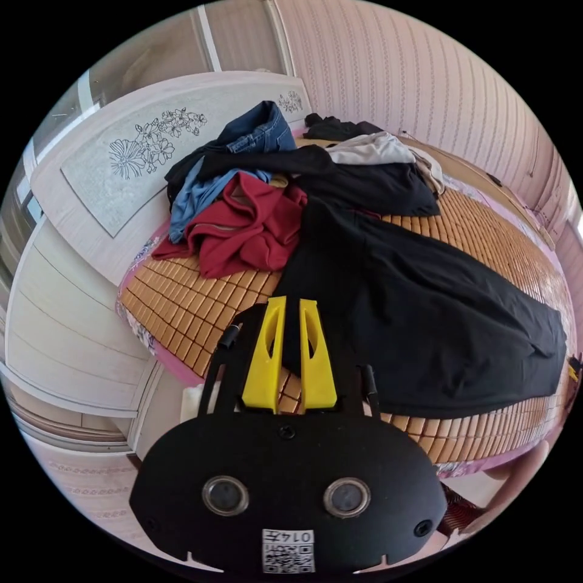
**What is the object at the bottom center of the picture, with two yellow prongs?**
It is my own black gripper with yellow jaws.

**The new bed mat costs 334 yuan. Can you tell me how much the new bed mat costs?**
The new bed mat costs 334 yuan.

**i need the depth for pixel (258,282)**
28.4 cm

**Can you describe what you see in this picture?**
My gripper with yellow jaws is in front of a bed covered with a brown tiled mat, where clothes in black, red, blue and white are piled up.

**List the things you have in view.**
Bed, tiled mat, headboard, clothes, curtain, gripper

